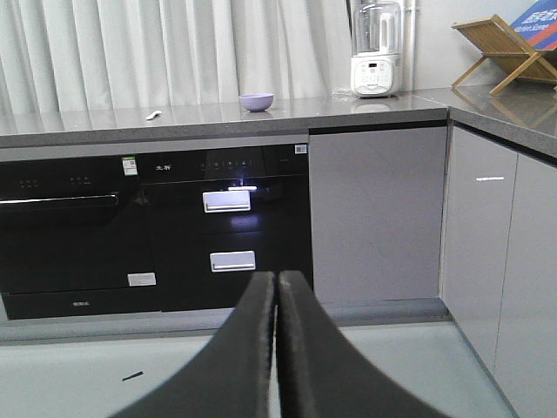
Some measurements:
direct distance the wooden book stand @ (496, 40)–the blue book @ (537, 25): 16.6 cm.
